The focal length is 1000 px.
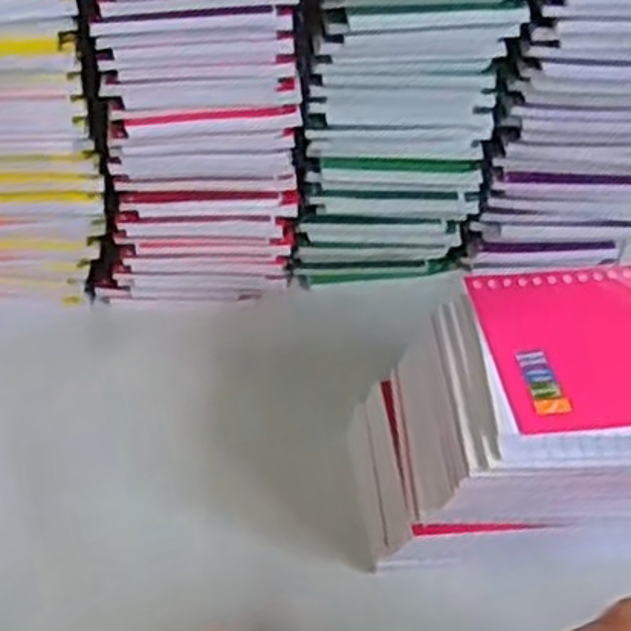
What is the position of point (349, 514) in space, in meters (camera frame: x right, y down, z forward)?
(0.015, 0.094, 0.473)

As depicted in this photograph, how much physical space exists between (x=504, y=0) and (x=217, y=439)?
0.243 metres

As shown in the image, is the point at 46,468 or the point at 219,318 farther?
the point at 219,318

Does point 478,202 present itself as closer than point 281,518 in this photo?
No

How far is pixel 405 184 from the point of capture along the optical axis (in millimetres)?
532

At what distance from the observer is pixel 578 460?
0.374 metres

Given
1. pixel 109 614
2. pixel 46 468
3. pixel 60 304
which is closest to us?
pixel 109 614

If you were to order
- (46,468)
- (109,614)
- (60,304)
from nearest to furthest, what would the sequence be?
1. (109,614)
2. (46,468)
3. (60,304)

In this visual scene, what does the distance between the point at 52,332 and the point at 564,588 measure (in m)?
0.288

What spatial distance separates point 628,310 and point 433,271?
181mm

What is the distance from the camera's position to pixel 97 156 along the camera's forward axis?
0.489 m

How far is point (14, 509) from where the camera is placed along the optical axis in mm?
463

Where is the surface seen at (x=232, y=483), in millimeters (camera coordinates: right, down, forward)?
(-40, 81, 479)

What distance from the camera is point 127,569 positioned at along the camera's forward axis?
44.7 cm

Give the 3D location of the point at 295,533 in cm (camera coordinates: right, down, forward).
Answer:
(-1.0, 10.1, 46.2)

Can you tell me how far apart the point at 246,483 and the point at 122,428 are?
71 millimetres

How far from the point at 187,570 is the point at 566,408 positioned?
183 mm

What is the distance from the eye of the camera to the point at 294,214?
517 millimetres

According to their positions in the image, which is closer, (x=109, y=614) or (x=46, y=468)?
(x=109, y=614)

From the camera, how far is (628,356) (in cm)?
39.9

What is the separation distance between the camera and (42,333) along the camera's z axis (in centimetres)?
53.5

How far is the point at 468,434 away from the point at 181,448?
0.554 feet

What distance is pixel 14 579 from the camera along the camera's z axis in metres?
0.437
